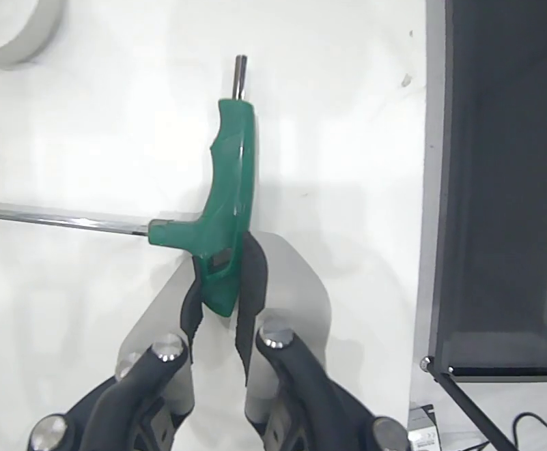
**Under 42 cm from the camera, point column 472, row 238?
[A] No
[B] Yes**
A

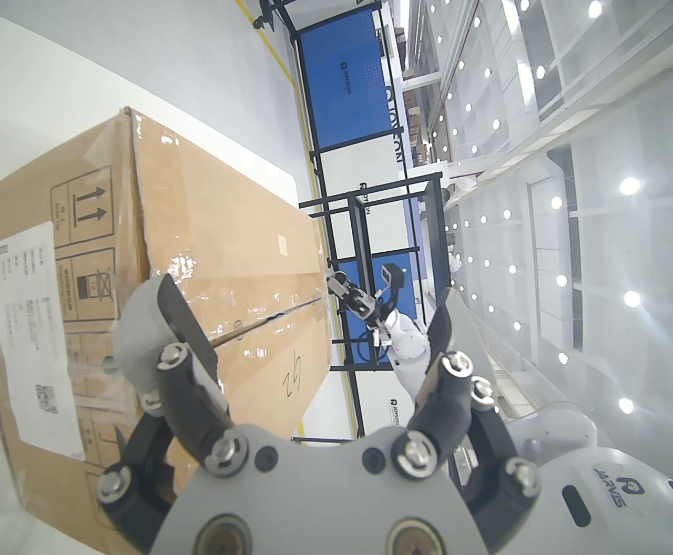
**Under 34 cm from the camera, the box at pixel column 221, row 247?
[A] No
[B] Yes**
B

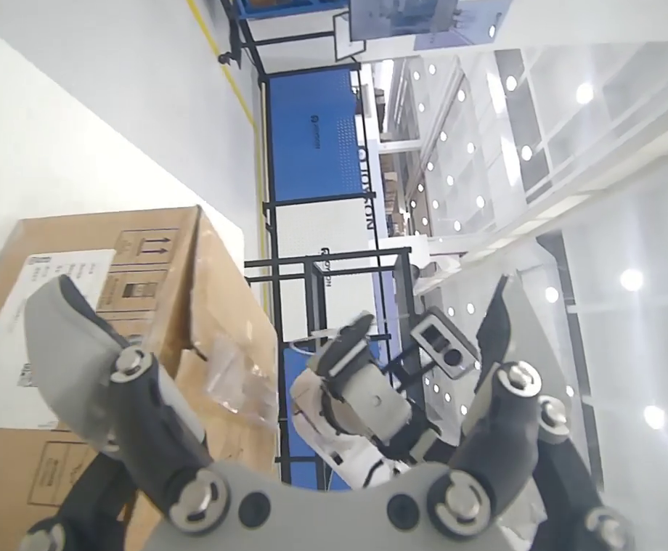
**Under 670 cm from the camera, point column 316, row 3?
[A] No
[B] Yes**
B

